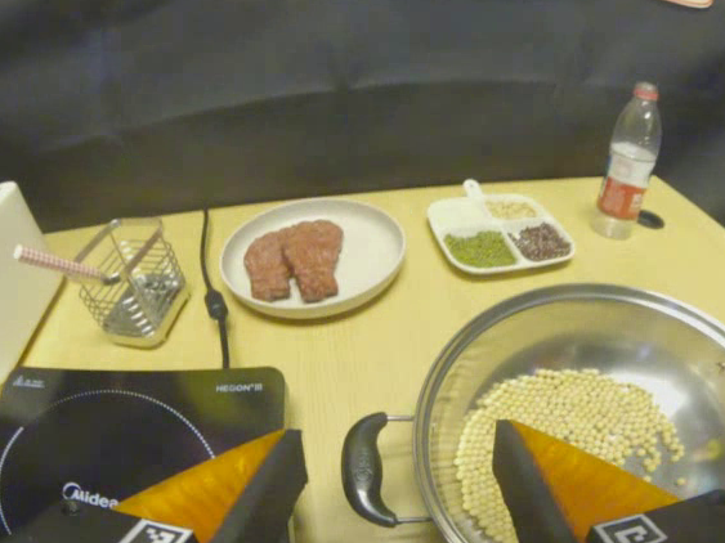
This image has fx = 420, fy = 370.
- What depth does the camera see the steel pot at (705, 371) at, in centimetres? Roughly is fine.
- Depth: 24 centimetres.
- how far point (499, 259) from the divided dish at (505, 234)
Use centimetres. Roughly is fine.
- About 5 centimetres.
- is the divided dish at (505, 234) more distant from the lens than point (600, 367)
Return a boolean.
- true
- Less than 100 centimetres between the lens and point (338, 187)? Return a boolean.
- true
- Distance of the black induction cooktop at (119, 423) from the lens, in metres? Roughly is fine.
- About 0.25 metres.
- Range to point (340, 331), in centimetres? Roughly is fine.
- It's about 39 centimetres away.
